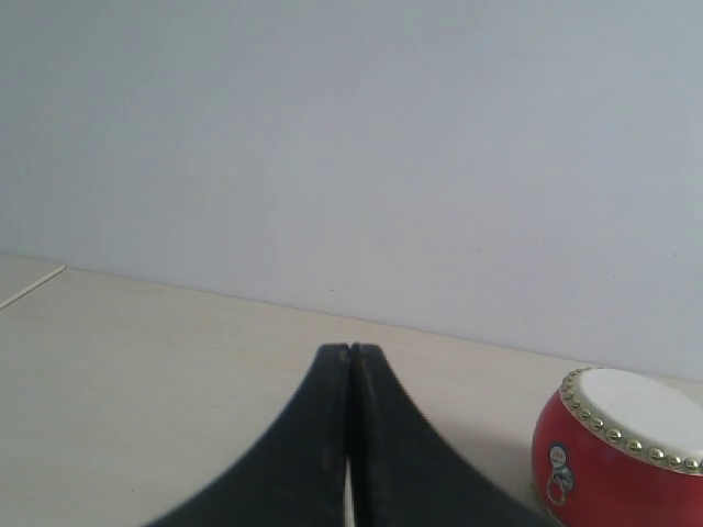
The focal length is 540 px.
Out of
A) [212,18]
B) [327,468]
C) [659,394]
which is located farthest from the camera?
[212,18]

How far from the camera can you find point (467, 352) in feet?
2.026

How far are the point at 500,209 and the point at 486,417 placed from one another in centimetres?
21.6

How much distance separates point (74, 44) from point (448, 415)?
0.520 m

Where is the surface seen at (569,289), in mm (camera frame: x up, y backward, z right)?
(-57, -614, 248)

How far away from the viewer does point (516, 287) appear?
24.37 inches

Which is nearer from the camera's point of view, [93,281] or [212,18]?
[212,18]

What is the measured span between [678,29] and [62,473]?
0.616 meters

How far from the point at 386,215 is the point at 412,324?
0.472 feet

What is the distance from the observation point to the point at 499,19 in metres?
0.506

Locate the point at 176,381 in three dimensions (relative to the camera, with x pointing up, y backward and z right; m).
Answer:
(-0.126, -0.479, -0.153)

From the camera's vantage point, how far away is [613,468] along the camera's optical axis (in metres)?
0.341

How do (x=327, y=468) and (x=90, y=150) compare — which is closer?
(x=327, y=468)

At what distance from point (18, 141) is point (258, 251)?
28.8 centimetres

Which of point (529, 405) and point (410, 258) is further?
point (410, 258)

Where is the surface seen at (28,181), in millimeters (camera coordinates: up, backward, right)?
(65, -620, -365)

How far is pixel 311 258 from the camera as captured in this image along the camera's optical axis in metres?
0.628

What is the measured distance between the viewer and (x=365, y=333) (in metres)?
0.619

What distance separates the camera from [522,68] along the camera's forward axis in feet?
1.719

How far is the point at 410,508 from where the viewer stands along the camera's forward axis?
0.202 ft

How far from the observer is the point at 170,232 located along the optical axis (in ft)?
2.068

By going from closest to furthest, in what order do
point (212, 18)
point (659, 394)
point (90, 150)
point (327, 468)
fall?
1. point (327, 468)
2. point (659, 394)
3. point (212, 18)
4. point (90, 150)

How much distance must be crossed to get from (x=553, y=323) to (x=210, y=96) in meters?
0.459
